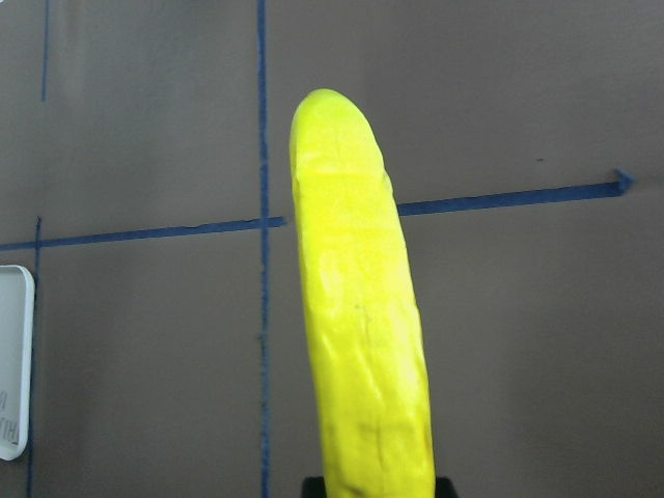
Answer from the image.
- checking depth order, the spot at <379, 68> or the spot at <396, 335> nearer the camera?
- the spot at <396, 335>
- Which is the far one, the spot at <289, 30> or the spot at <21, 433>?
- the spot at <21, 433>
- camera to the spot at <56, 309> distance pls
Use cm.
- 63.8cm
